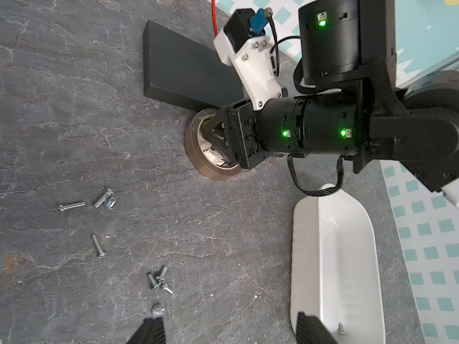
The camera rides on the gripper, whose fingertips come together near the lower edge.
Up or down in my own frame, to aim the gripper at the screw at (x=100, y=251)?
down

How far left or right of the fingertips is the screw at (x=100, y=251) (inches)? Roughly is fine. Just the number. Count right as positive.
-5

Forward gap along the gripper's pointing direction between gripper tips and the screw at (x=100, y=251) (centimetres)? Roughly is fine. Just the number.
14

